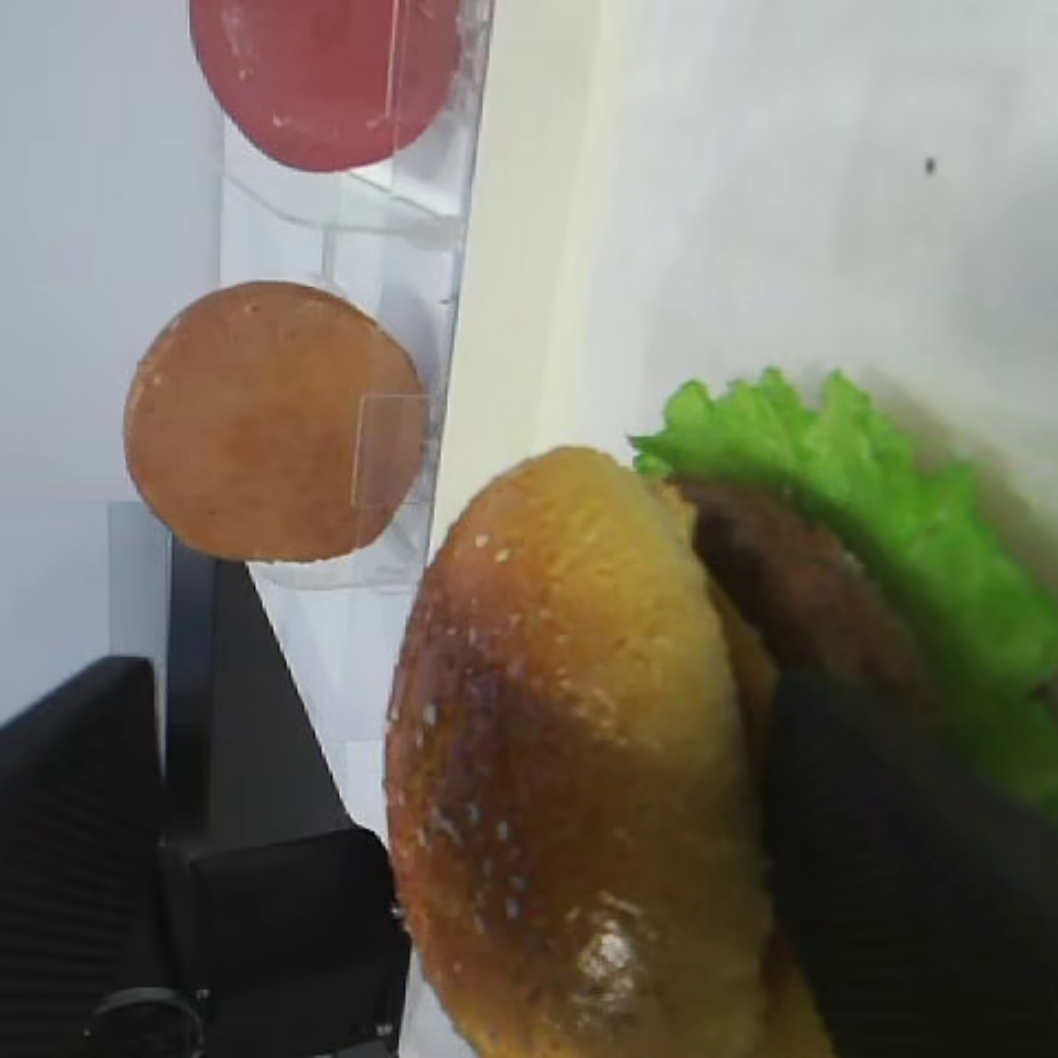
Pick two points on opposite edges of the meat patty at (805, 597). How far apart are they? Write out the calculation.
Actual span ≈ 1.6 cm
Endpoints: (760, 633), (856, 559)
Apparent span = √((856 − 760)² + (633 − 559)²) = 121 px
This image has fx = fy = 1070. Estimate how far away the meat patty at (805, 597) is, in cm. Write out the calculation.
Depth = focal length × actual span ÷ apparent span = 1070 × 1.6 ÷ 121 = 14.1 cm
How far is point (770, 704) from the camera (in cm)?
12.2
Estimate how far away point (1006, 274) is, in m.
0.152
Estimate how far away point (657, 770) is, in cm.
11.9
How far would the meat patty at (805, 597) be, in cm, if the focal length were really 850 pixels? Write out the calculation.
Depth = focal length × actual span ÷ apparent span = 850 × 1.6 ÷ 121 = 11.2 cm
